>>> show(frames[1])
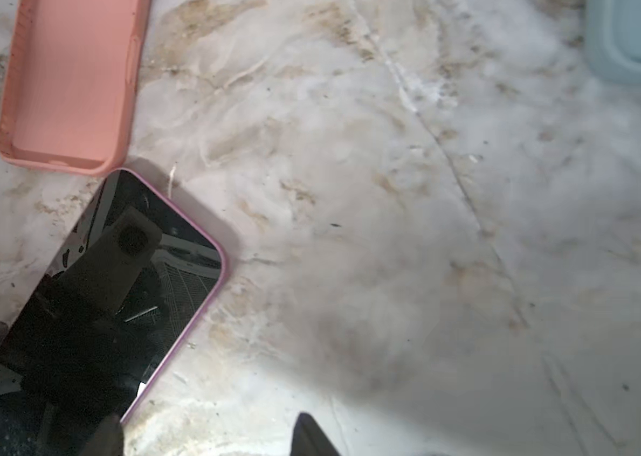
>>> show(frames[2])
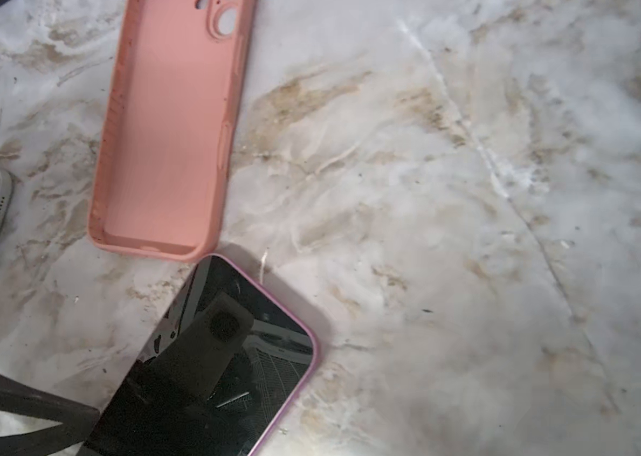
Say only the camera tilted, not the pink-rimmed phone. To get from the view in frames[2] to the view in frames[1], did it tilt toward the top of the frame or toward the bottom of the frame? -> Toward the bottom of the frame.
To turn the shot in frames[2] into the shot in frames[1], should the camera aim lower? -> Yes.
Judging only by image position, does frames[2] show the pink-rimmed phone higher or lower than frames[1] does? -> Lower.
